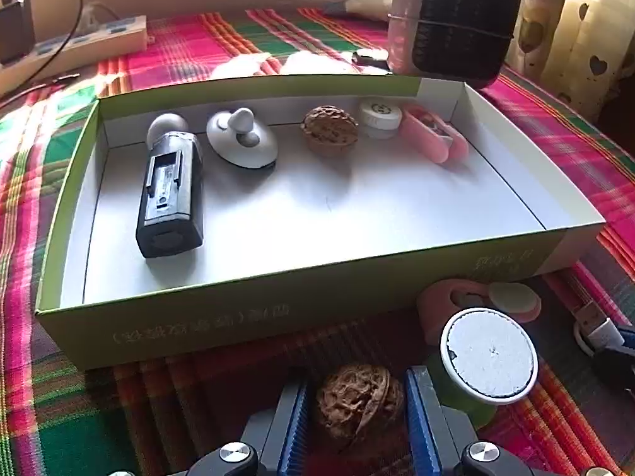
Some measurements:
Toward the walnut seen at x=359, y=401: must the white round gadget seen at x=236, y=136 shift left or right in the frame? right
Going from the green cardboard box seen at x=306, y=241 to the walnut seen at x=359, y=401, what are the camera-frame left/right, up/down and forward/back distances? right 2.2 centimetres, then down 5.0 centimetres, then back 6.3 centimetres
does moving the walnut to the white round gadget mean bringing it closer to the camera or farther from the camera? farther
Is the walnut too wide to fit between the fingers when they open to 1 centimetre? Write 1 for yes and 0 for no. 1
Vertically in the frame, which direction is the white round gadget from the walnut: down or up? up
